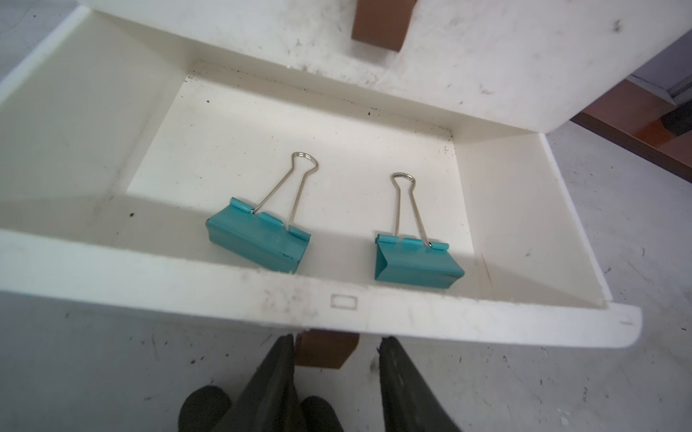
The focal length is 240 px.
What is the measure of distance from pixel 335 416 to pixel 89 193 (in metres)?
0.155

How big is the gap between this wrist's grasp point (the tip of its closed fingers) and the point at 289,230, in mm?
71

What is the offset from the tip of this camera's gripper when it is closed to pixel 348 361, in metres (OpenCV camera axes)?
(0.004, 0.030, 0.044)

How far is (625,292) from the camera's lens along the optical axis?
21.6 cm

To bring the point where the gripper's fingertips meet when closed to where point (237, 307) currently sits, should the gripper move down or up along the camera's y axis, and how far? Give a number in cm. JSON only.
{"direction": "up", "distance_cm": 2.5}

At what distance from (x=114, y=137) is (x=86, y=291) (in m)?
0.097

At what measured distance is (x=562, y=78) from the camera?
11.5 cm

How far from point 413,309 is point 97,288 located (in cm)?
9.0

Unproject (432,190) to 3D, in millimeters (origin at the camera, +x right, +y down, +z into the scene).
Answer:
(74, -17, 196)

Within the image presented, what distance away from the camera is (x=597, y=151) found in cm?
30.6

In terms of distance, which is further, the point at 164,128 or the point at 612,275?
the point at 612,275

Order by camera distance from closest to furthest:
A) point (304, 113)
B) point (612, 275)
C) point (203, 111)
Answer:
point (203, 111) < point (304, 113) < point (612, 275)

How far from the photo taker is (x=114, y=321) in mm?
121

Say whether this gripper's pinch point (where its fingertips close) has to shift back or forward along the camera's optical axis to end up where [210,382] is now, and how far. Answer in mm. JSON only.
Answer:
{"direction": "forward", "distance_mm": 25}

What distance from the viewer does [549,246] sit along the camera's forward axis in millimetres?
129

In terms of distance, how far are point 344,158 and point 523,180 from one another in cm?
11.8

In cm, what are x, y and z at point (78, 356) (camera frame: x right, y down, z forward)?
(-12.2, 6.3, 11.2)

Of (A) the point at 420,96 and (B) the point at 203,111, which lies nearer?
(A) the point at 420,96

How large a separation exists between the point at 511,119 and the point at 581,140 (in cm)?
27.4

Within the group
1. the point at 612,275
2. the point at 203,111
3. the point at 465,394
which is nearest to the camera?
the point at 465,394

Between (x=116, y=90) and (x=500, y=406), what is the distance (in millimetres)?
271

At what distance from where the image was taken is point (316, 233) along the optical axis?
0.156 metres

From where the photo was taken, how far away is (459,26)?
0.097m

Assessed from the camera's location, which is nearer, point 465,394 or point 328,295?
point 328,295

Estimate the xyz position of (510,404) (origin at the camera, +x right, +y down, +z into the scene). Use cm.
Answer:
(10.7, 11.3, 15.2)

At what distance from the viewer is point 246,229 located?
0.434 feet

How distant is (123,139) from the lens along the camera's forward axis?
13.1 centimetres
